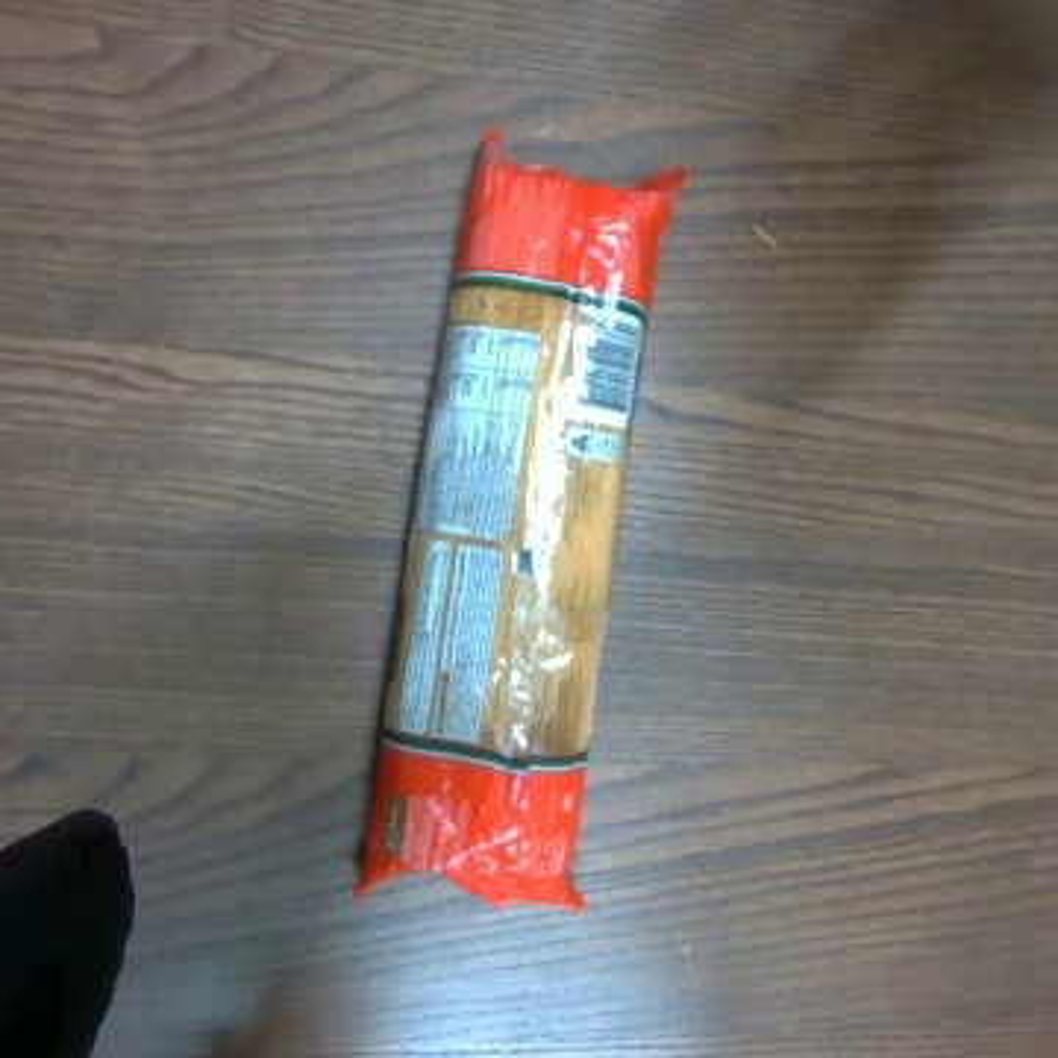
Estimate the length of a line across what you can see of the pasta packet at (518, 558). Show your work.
Real size: about 27.7 cm
Opposite edges: (471, 892), (572, 177)
Size in pixels = sqrt((572 - 471)^2 + (892 - 177)^2) = 722 px
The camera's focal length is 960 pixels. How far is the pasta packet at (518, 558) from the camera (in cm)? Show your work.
Depth = focal length * real size / size in pixels = 960 * 27.7 / 722 = 36.8 cm
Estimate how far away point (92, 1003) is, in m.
0.09
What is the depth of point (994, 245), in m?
0.44
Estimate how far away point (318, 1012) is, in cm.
38.8
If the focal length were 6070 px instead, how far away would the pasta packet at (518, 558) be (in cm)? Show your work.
Depth = focal length * real size / size in pixels = 6070 * 27.7 / 722 = 232.9 cm
